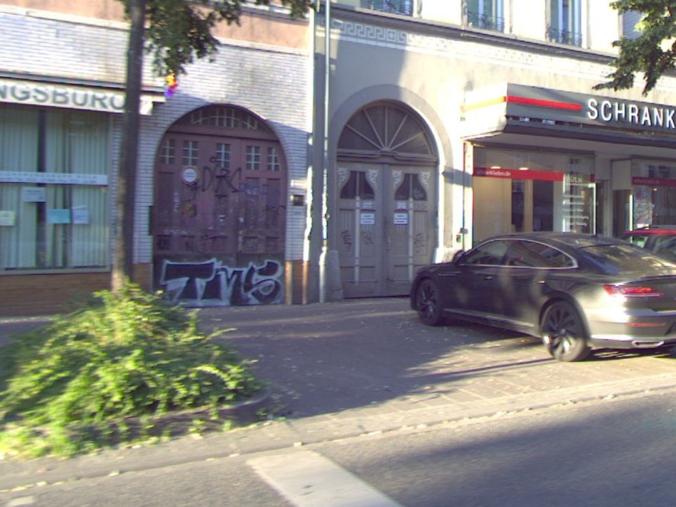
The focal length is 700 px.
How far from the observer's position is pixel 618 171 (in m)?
16.9

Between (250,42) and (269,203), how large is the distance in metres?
2.79

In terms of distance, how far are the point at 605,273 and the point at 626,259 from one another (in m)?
0.44

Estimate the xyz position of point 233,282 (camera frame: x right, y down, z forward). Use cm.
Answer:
(-184, 50, 1283)

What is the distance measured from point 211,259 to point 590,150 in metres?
9.16

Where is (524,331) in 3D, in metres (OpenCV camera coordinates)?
(2.58, 1.03, 9.57)

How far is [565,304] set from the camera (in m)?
7.86

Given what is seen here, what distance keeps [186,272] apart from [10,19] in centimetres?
468

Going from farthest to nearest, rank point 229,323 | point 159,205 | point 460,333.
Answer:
point 159,205, point 229,323, point 460,333

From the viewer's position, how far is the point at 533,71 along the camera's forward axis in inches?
599

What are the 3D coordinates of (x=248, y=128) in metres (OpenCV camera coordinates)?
(-1.60, -2.18, 12.74)

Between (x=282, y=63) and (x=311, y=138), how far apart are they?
1.41m

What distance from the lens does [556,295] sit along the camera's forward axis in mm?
8195

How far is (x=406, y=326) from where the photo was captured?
32.8ft

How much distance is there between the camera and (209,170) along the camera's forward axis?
490 inches

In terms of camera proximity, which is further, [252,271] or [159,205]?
[252,271]

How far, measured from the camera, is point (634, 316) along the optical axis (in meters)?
7.28

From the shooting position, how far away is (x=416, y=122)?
597 inches

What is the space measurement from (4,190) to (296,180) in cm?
466

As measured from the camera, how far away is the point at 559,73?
612 inches

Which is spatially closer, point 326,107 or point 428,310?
point 428,310

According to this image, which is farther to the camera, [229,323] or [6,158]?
[6,158]

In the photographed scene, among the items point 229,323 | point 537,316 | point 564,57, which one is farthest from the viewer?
point 564,57
